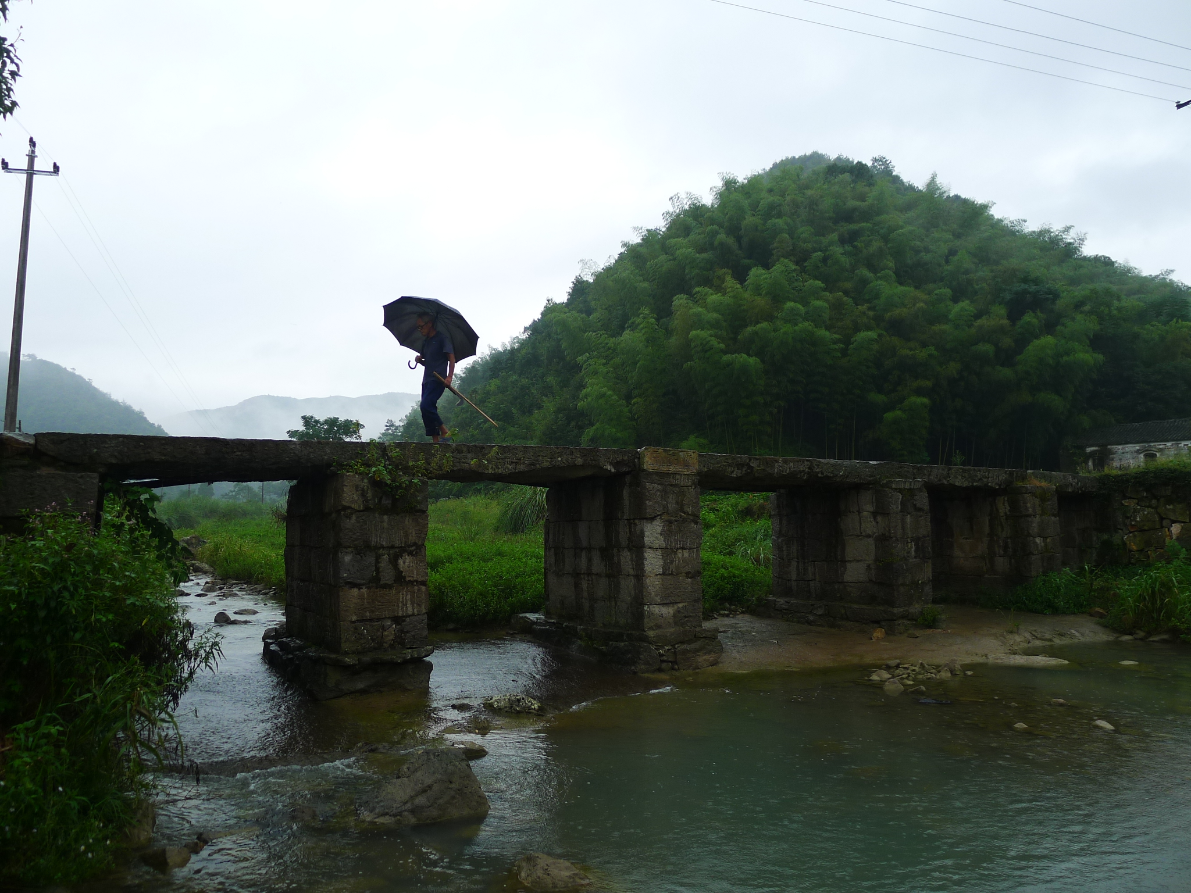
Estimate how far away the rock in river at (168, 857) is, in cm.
377.3
